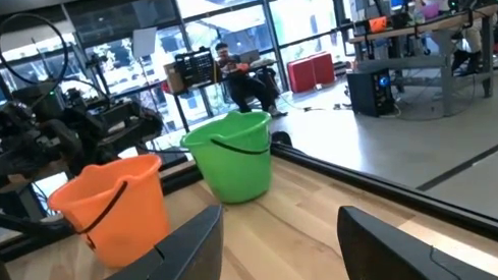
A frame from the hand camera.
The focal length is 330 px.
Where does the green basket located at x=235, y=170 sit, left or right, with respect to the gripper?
Left.

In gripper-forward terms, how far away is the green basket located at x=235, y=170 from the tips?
422 millimetres.

